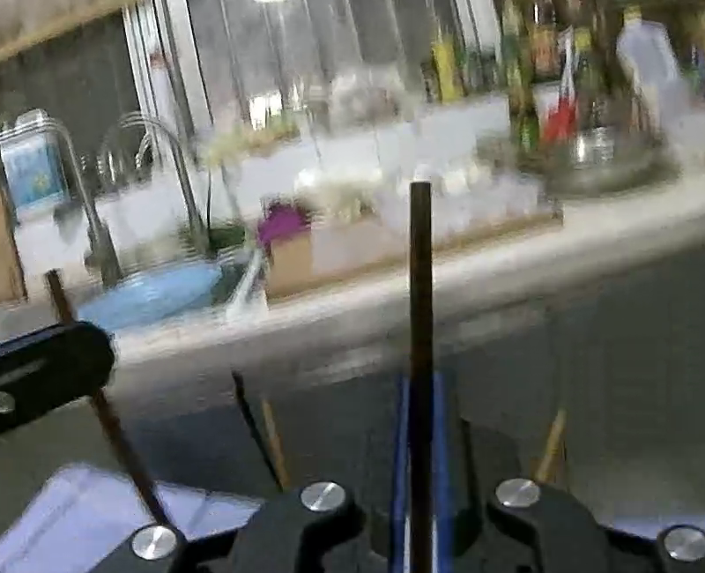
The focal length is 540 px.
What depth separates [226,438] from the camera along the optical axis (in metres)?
0.628

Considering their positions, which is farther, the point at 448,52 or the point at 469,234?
the point at 448,52

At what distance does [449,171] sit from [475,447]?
737 millimetres

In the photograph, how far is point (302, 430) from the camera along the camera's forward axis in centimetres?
62.6

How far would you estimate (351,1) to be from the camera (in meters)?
1.183

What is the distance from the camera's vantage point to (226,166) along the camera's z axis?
3.426 ft

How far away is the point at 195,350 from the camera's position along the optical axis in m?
0.594

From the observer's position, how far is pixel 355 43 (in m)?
1.211

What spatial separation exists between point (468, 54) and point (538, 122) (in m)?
0.210

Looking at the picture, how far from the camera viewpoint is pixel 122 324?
0.709 m

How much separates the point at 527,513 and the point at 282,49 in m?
1.289

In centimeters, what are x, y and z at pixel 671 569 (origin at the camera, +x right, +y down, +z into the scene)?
(4.5, 4.3, 6.2)

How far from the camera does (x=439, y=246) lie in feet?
2.109

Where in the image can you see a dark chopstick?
[419, 272]

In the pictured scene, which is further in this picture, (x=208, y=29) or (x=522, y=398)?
(x=208, y=29)

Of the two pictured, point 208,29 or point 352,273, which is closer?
point 352,273

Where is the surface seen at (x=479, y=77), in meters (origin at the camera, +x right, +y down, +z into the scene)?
(0.256, -0.431, 1.034)

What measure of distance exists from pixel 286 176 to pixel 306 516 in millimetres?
1002
